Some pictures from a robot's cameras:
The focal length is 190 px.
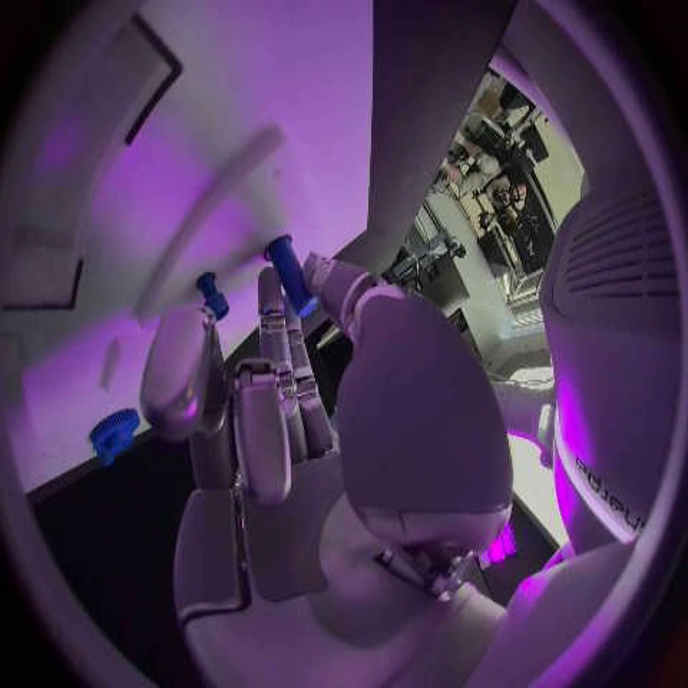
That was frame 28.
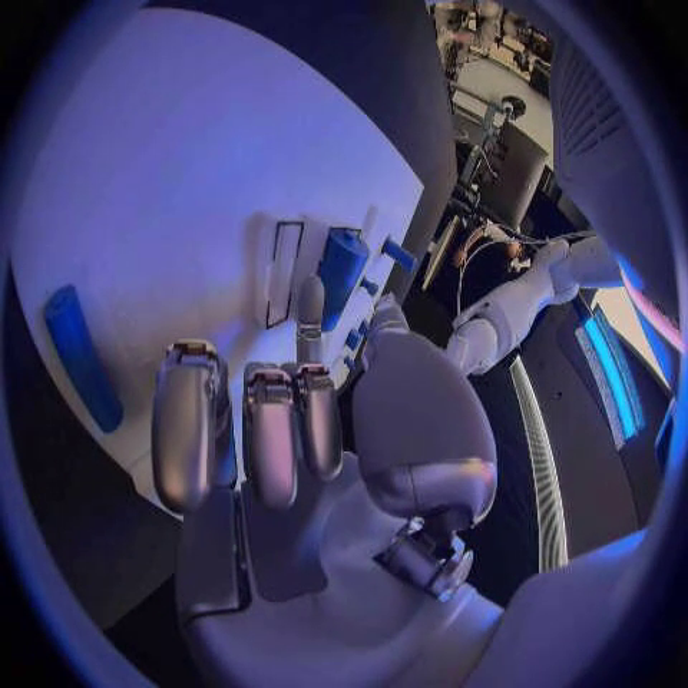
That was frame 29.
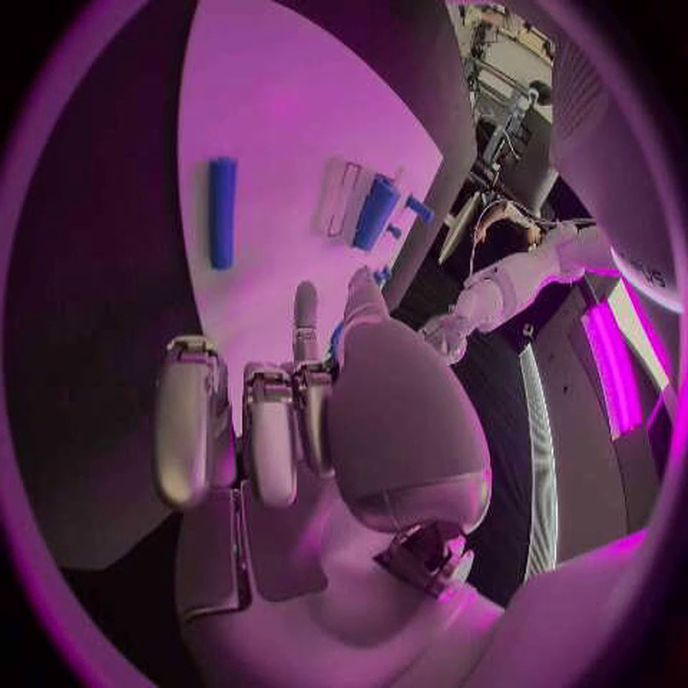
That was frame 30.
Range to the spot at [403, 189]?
~22.2 cm
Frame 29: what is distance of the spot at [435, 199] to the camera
~35.5 cm
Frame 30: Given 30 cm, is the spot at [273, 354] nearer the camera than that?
yes
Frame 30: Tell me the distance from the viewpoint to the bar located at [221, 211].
~7.6 cm
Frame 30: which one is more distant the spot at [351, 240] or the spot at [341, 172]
the spot at [351, 240]
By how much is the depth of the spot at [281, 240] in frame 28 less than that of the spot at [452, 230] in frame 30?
119.5 cm
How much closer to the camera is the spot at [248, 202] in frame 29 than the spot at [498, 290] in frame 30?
24.7 cm
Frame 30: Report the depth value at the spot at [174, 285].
~9.0 cm
